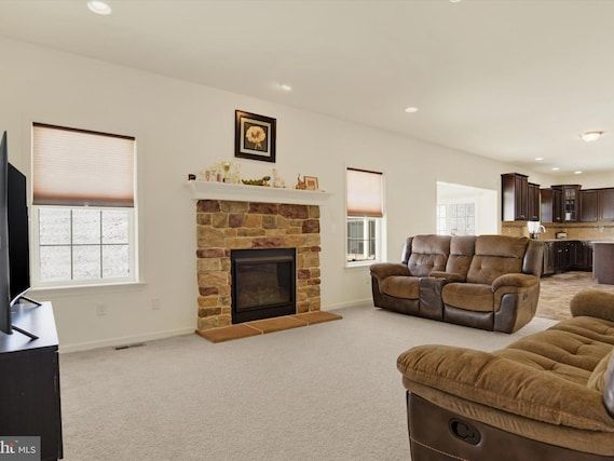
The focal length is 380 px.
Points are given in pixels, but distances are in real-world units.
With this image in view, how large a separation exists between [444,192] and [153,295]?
7453 millimetres

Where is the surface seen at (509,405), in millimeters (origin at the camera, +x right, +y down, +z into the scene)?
(647, 557, 1207)

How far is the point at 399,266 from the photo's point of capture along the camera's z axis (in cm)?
543

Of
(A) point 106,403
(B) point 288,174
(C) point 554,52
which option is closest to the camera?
(A) point 106,403

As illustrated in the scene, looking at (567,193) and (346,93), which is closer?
(346,93)

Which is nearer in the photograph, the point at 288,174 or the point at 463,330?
the point at 463,330

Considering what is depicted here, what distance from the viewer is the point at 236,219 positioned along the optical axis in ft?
14.5

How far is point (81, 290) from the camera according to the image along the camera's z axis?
3533mm

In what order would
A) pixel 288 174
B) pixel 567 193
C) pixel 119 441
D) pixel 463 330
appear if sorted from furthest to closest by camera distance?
pixel 567 193
pixel 288 174
pixel 463 330
pixel 119 441

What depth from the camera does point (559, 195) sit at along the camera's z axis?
418 inches

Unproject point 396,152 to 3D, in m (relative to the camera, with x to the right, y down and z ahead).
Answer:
(1.51, -1.31, 6.39)

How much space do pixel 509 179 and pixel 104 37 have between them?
835 cm

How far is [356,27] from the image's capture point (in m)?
3.04

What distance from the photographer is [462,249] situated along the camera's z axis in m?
5.17

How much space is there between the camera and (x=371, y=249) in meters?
6.26

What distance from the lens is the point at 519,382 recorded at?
123 cm

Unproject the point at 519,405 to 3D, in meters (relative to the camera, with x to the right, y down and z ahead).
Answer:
(0.67, 0.55, 1.19)

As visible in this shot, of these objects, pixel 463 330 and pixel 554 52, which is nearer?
pixel 554 52

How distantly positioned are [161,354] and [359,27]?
3.27 m

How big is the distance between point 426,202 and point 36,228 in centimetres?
579

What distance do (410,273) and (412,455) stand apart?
4.02m

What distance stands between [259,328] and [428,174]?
445cm

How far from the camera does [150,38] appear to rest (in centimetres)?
325
